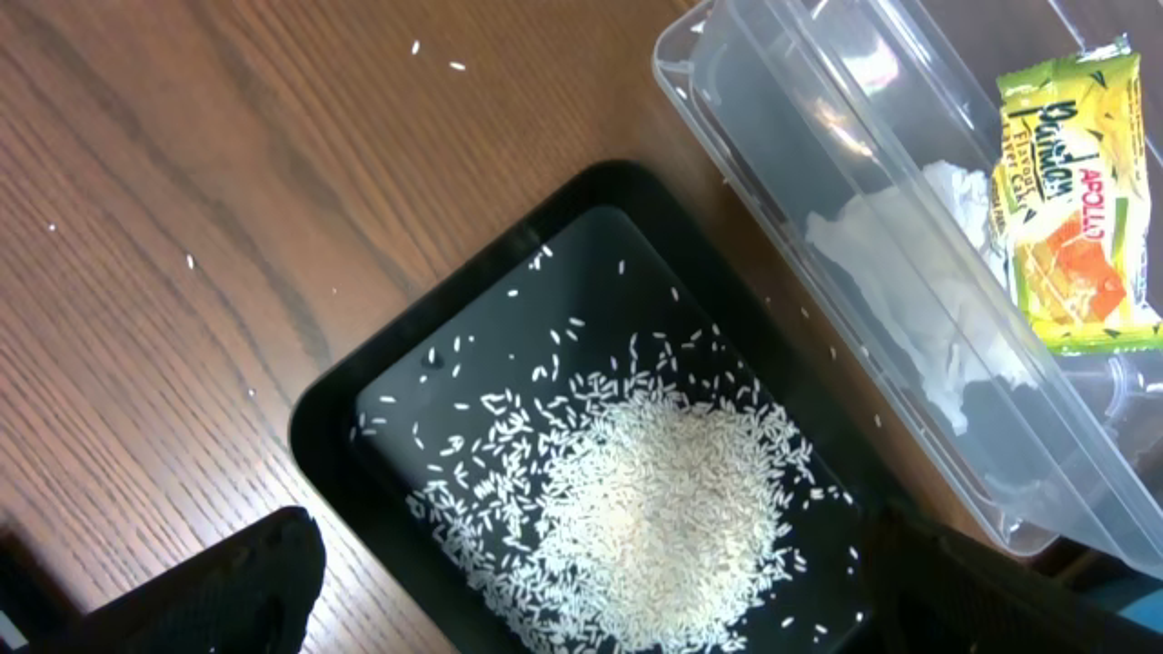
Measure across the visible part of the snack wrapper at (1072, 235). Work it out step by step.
Actual span ≈ 13.0 cm
Edges: (1058, 60), (1082, 352)
Span in the image = √((1082 − 1058)² + (352 − 60)²) = 293 px
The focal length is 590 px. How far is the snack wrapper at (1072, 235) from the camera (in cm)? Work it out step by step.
Distance from the camera = focal length × actual span / span in the image = 590 × 13.0 / 293 = 26.2 cm
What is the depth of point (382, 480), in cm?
26.8
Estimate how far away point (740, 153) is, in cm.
29.1
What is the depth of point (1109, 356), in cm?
31.7
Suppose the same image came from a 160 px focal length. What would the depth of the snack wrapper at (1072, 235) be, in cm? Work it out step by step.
Distance from the camera = focal length × actual span / span in the image = 160 × 13.0 / 293 = 7.1 cm
